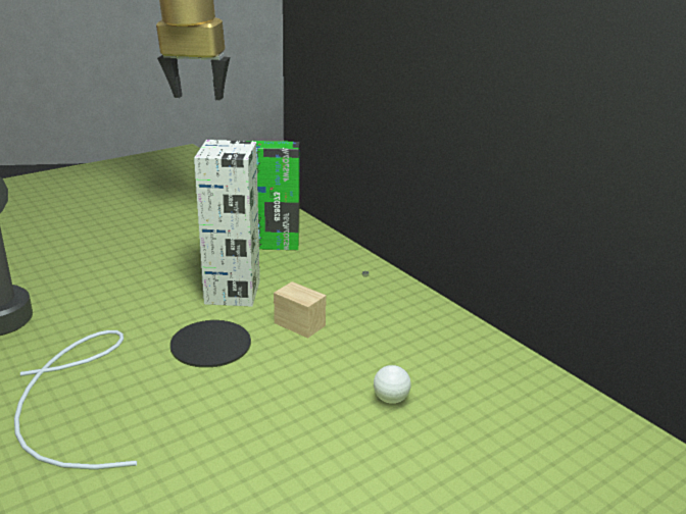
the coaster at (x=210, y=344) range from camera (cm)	90.9
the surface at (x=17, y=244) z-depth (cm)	114.8
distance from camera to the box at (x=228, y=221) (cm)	94.1
